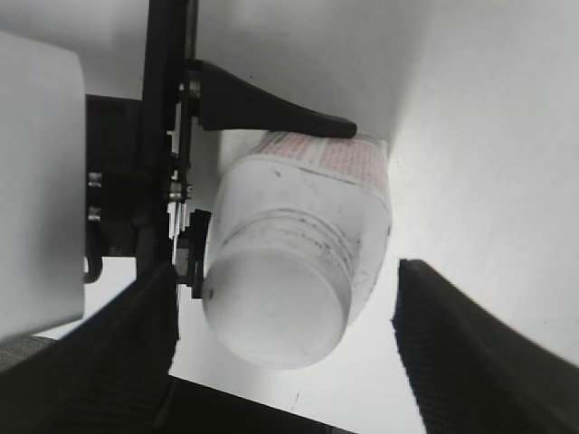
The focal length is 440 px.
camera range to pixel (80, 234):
10.7 centimeters
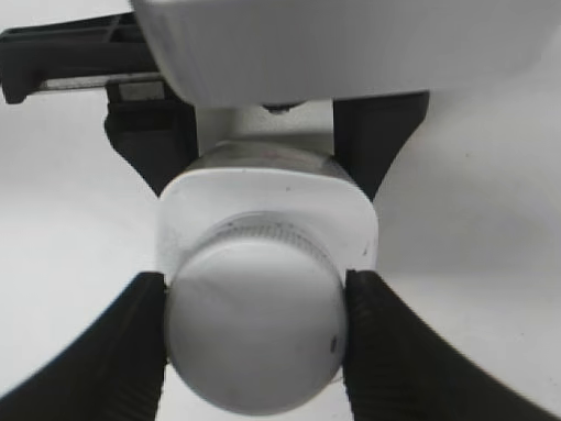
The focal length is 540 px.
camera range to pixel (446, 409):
7.1 centimeters
